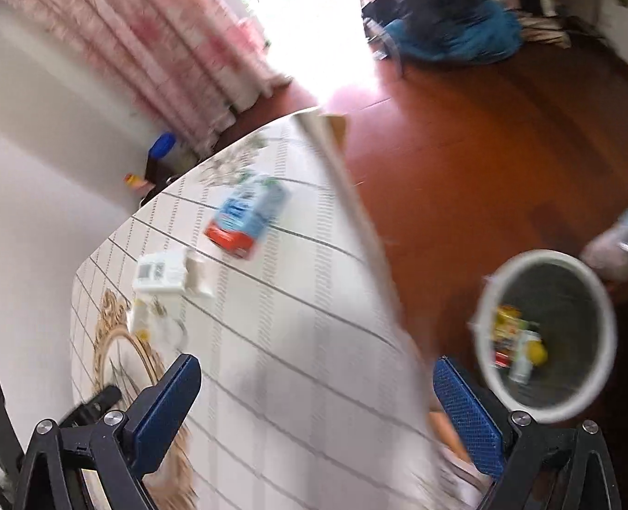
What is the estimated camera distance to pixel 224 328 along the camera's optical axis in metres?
0.270

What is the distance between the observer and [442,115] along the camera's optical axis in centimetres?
78.7

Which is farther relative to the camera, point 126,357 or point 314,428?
point 126,357

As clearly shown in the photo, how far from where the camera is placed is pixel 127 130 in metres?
1.080

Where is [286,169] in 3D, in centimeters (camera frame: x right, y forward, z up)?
(-3.1, 31.4, 9.8)

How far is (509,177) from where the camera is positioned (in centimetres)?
64.1

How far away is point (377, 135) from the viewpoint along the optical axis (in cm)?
84.3

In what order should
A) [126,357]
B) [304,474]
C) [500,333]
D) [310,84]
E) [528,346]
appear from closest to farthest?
[304,474] < [126,357] < [500,333] < [528,346] < [310,84]

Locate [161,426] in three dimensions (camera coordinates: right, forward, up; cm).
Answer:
(-4.9, 6.8, -5.3)

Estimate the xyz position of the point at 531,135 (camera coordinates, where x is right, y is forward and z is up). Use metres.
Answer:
(0.691, 0.649, 0.400)

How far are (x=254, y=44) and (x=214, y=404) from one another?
1.246 meters

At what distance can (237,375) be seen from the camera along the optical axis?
247mm

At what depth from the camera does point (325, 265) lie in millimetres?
256

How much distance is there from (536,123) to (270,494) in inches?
44.80

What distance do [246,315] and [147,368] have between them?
0.168 metres

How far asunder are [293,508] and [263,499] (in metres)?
0.032

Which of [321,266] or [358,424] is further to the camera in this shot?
[321,266]

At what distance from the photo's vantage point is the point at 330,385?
0.707 ft

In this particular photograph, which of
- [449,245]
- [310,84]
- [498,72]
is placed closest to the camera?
[449,245]

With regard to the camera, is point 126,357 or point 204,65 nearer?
point 126,357

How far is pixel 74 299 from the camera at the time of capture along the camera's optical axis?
16.68 inches

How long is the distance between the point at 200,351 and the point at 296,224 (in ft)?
0.547

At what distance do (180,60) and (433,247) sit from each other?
109.6 centimetres
